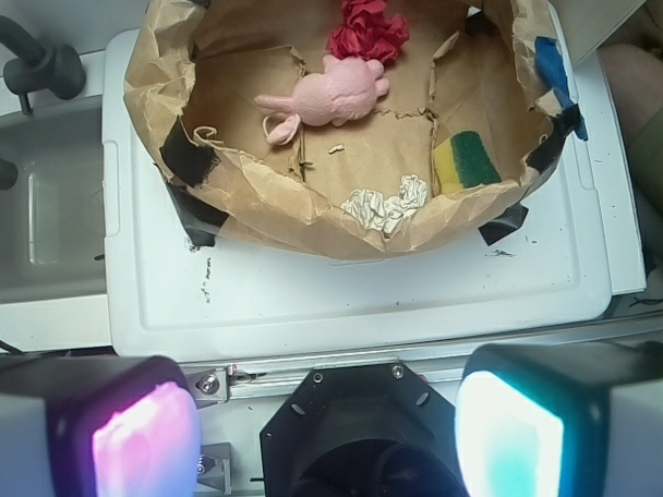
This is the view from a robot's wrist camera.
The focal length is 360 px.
How far does the spot at (460, 75) lie from the point of view of this shot?
Answer: 29.7 cm.
Need depth of the spot at (314, 81) from the camera.
Answer: 26.1 cm.
Where along the depth axis is the spot at (294, 49), counting from the camera?
Answer: 28.0 cm.
Please report the distance between the lens and the spot at (322, 283).
Answer: 28.6 cm.
Depth to the spot at (60, 11), please.
Answer: 27.0 cm.
